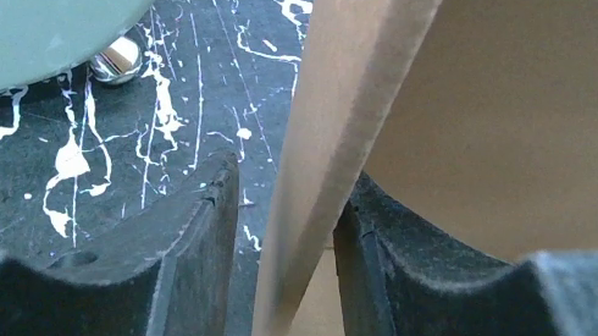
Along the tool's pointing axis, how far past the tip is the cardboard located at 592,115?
1.6 cm from the fingertips.
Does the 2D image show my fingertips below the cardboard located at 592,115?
Yes.
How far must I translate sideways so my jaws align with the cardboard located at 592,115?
About 9.3 cm to the right.
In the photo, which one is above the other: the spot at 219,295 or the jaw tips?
In the photo, the jaw tips are above the spot at 219,295.
